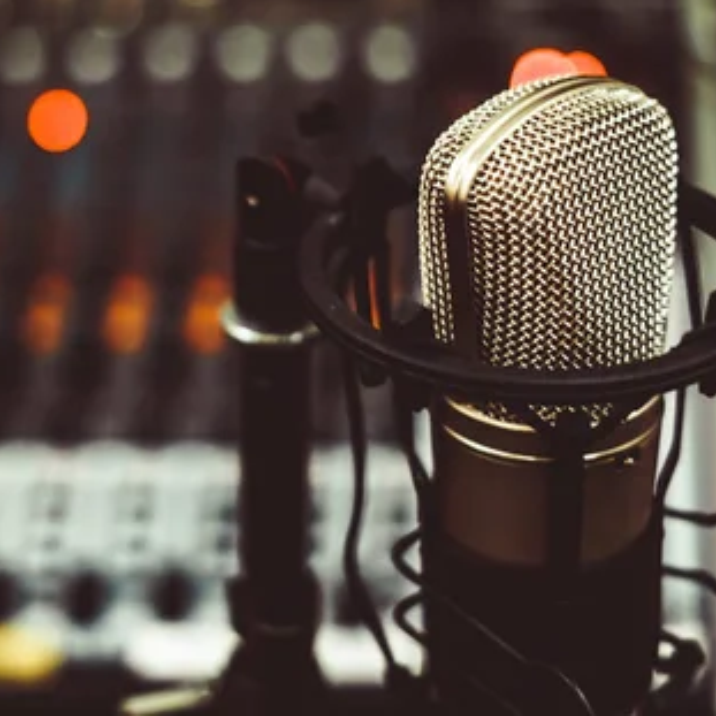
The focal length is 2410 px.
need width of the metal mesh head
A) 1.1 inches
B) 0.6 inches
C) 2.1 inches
C) 2.1 inches
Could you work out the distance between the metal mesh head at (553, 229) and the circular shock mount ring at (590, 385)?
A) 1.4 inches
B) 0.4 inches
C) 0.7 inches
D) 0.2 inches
A) 1.4 inches
